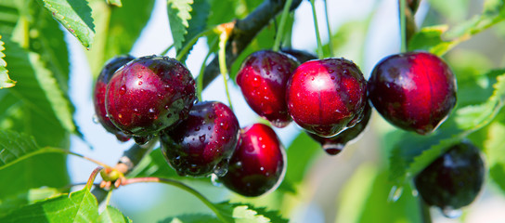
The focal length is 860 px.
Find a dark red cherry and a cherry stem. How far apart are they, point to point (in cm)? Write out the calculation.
Dark red cherry: at (149, 95), depth: about 22.9 cm
Cherry stem: at (224, 62), depth: about 25.7 cm
Difference in the image plane: about 2.1 cm
Depth difference = 25.7 - 22.9 = 2.8 cm
Distance = sqrt(difference in the image plane^2 + depth difference^2) = sqrt(2.1^2 + 2.8^2) = 3.5 cm
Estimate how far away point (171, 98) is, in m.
0.23
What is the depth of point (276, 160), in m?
0.26
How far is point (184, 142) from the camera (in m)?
0.24
